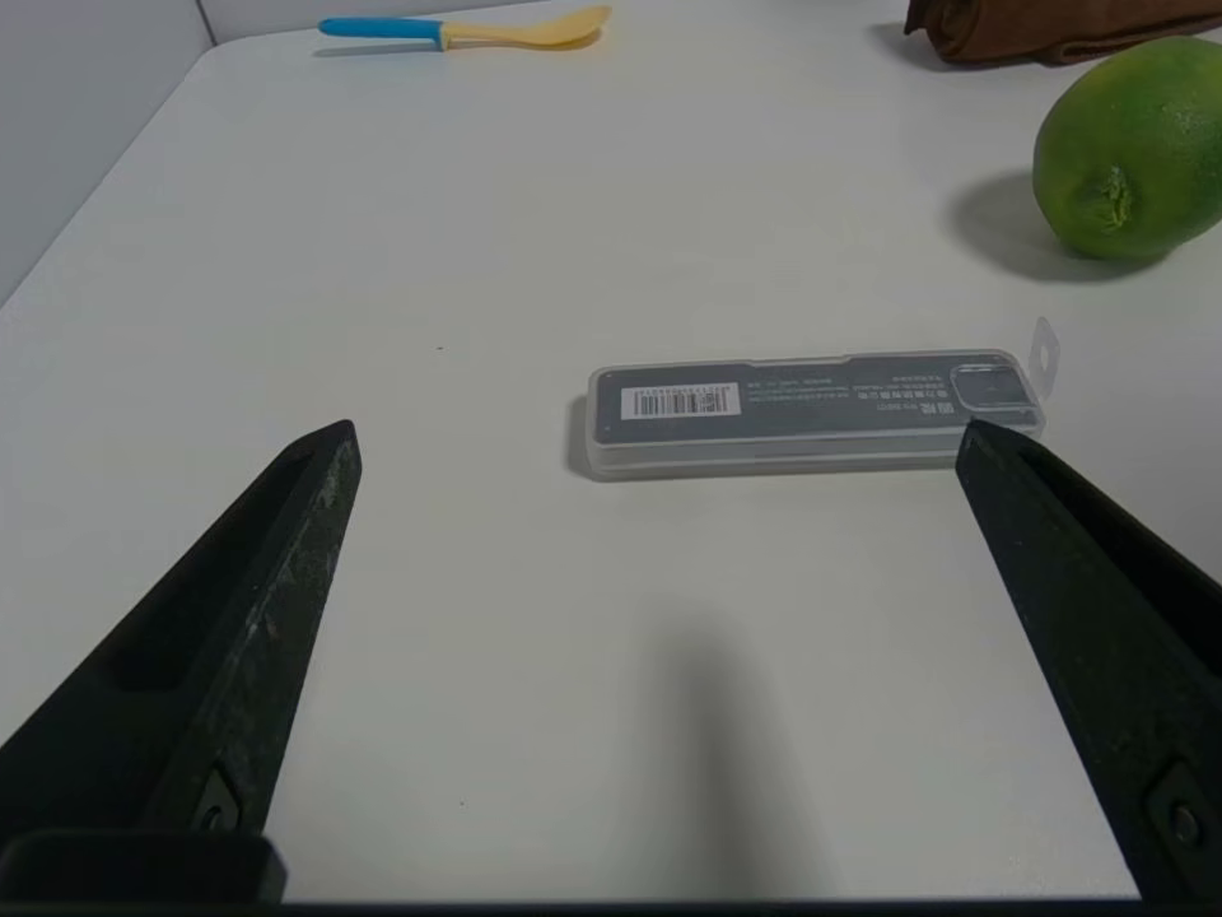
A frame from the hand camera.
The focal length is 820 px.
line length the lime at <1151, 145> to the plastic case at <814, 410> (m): 0.135
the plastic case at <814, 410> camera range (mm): 229
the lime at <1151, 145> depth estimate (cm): 24.5
